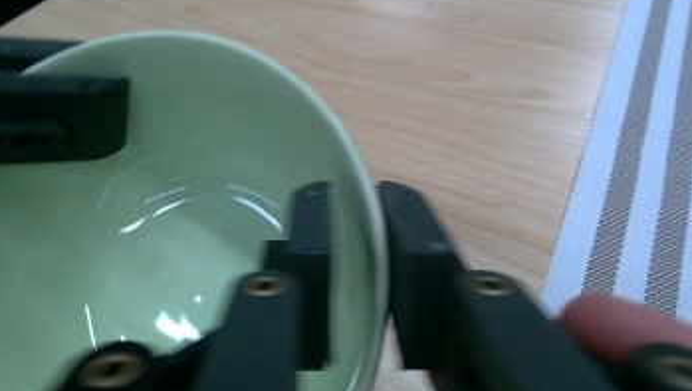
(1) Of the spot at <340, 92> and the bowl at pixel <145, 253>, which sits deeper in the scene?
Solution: I'd go with the spot at <340, 92>.
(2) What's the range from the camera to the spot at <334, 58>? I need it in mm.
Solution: Close to 310 millimetres.
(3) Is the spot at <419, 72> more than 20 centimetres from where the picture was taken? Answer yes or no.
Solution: Yes
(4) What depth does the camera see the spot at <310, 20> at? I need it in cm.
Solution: That's 34.4 centimetres.
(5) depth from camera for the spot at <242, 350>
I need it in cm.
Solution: Maybe 5.5 centimetres.
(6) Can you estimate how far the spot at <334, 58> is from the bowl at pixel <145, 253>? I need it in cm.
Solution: Approximately 21.2 centimetres.
